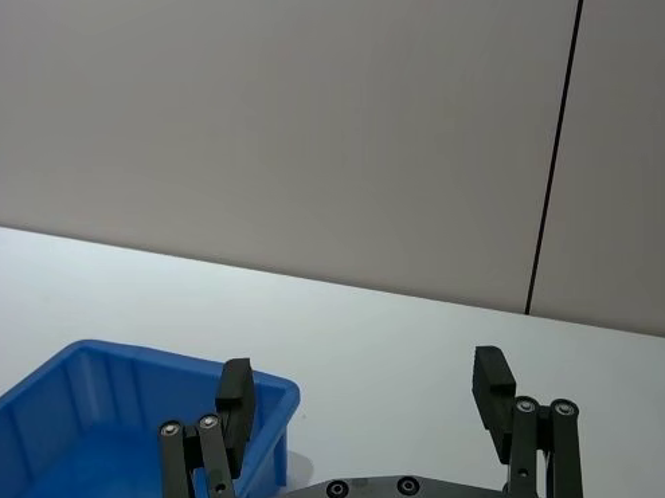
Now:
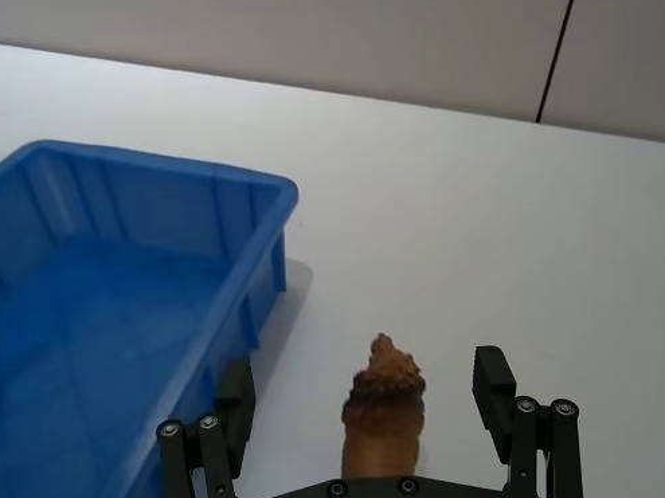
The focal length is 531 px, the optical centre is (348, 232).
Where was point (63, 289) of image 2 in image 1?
[84, 479]
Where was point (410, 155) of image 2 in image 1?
[408, 346]
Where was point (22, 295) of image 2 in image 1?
[45, 485]
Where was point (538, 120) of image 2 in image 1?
[527, 312]
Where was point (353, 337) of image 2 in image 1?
out of view
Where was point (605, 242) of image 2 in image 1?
[591, 436]
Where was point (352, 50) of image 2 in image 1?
[358, 249]
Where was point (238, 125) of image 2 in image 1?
[254, 316]
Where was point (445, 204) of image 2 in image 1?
[439, 396]
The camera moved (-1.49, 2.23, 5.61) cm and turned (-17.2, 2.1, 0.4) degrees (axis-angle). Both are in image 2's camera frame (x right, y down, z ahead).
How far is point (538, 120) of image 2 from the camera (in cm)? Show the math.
Same point in image 1: (527, 312)
Lens distortion: small
Corrected for the turn = (527, 312) rotated by (17.2, -2.1, -0.4) degrees = (506, 150)
Parallax in x = 506 - 538 = -32 px
Pixels from centre = 506 - 348 = 158 px
Depth = (focal length * move right - pixels from centre * move ahead) / parallax = (531 * (-1.49) - 158 * 5.61) / (-32) = (-791.19 - 886.38) / (-32) = -1677.57 / (-32) = 52.4 cm
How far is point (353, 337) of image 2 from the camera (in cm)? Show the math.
Same point in image 1: out of view, so can't triangulate
Depth: about 31.7 cm
